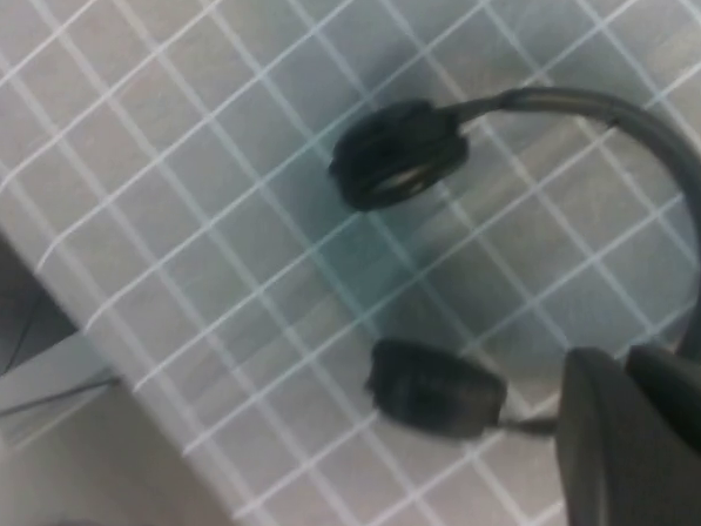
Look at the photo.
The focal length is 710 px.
Operator: Is pixel (116,432) in excess of 570 millimetres from the lens? (yes/no)
Robot: no
Operator: Which of pixel (200,342) and pixel (685,520) is at the greater distance from the camera? Answer in a sentence.
Robot: Pixel (200,342), it's more distant.
Operator: what depth is pixel (235,18) at
Report lengths in mm. Tell me briefly.
Robot: Looks like 345 millimetres.
Operator: Does pixel (191,393) lie beyond 550 millimetres of the camera? (yes/no)
Robot: no
Operator: Need depth of pixel (267,444) from the camera. Report lengths in mm. Answer in a sentence.
Robot: The camera is 332 millimetres from pixel (267,444).
Operator: Check whether the distance from the camera to pixel (280,244) is below 800 millimetres. (yes/no)
Robot: yes
